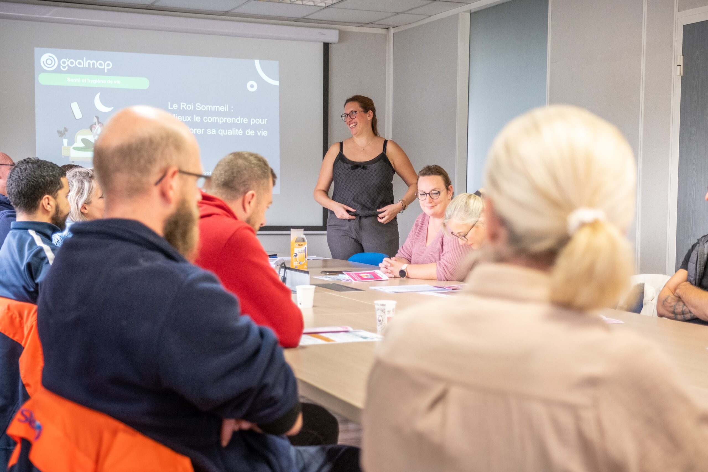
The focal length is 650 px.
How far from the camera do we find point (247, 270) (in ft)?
6.06

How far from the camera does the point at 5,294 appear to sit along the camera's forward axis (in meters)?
2.48

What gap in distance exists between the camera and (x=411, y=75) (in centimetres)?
694

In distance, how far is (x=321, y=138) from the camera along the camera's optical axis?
6.96m

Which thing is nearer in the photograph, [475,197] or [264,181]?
[264,181]

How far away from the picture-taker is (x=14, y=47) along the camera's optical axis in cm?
590

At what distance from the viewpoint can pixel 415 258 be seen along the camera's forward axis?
13.2 ft

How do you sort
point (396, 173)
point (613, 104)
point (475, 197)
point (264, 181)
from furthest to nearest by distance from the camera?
point (396, 173), point (613, 104), point (475, 197), point (264, 181)

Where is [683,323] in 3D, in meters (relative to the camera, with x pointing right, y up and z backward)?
(1.15, -0.31, -2.28)

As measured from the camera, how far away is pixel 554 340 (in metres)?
0.73

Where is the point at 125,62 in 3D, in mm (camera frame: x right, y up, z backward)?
(-2187, 1666, -6230)

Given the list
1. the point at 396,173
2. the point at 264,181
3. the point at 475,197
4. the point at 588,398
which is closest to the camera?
the point at 588,398

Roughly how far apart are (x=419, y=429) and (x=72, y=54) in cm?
625

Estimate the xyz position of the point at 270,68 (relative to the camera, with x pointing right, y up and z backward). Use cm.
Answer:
(-87, 173, -672)

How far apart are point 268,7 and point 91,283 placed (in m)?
5.59

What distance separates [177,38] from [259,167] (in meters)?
4.79

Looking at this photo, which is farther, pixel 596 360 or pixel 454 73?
pixel 454 73

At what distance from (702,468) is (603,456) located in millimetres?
126

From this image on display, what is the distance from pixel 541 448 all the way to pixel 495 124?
18.5ft

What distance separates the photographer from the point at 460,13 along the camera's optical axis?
6.25m

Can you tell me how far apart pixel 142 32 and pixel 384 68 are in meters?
2.57

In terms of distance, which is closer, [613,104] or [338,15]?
[613,104]

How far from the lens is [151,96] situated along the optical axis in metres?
6.33
